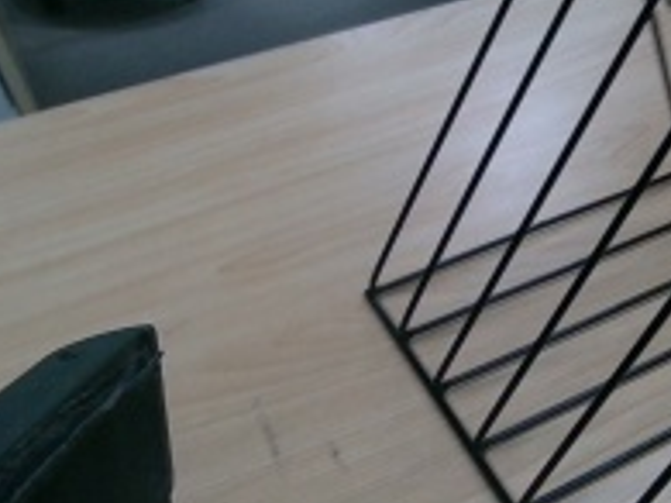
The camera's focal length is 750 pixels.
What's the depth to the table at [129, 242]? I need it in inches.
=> About 15.2 inches
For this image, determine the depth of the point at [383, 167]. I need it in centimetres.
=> About 41.4 centimetres
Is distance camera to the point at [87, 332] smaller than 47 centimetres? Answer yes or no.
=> Yes
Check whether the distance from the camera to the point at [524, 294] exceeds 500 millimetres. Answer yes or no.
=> No
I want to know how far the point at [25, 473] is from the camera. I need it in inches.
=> About 2.6 inches
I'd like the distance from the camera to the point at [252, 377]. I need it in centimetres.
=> About 32.0 centimetres
